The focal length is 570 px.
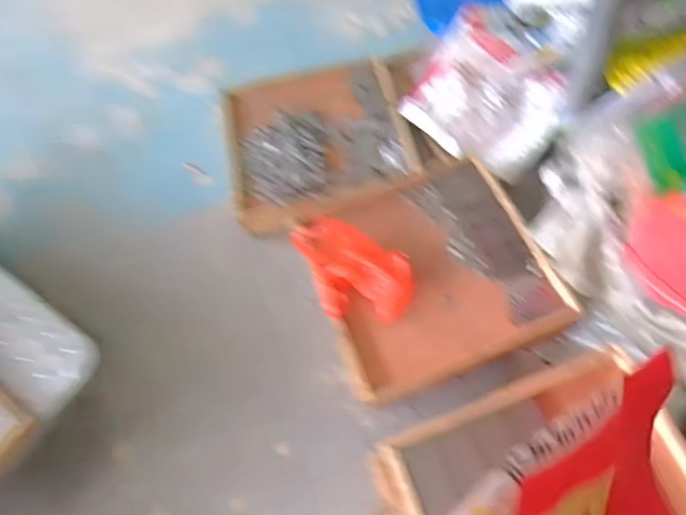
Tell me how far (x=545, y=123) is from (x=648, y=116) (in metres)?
0.347

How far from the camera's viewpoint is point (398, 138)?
1.283m

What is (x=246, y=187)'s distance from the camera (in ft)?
4.066

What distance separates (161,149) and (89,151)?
0.147 meters

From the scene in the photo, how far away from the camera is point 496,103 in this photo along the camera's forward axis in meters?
1.248

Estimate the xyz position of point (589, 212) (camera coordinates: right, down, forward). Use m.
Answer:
(0.414, -0.075, 0.929)

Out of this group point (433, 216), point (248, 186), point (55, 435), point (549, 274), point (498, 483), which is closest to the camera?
point (498, 483)

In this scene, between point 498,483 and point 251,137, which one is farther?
point 251,137

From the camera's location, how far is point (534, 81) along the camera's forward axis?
1269 millimetres

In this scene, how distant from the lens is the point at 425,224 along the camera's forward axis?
1.106 meters

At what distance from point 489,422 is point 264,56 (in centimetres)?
120.7

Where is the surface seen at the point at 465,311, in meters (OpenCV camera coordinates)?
(0.221, 0.096, 1.015)

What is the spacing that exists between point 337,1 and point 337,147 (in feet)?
1.942

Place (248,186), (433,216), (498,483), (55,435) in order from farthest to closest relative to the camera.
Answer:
(248,186), (433,216), (55,435), (498,483)

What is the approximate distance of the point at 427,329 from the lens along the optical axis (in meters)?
1.005

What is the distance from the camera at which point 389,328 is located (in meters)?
1.000

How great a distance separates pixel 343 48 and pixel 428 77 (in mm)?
436

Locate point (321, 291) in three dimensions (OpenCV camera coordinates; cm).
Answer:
(-3.8, 6.2, 103.2)

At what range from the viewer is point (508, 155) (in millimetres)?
1179

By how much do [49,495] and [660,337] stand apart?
1.004 m

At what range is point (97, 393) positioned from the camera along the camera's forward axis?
95.9 centimetres

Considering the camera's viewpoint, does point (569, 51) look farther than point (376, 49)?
No

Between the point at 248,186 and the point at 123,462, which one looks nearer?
the point at 123,462
